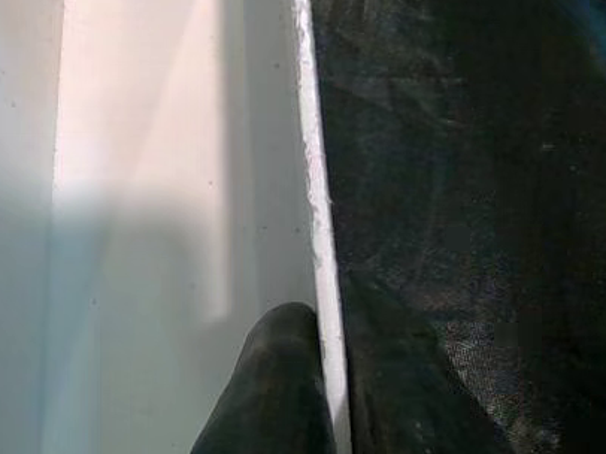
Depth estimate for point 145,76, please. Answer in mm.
Around 177 millimeters.
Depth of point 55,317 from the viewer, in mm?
Around 147 millimeters.
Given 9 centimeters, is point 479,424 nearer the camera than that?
Yes.
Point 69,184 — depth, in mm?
Around 164 millimeters.
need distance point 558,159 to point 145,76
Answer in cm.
Around 11.4 centimeters.
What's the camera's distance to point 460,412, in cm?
Around 6.5 centimeters.
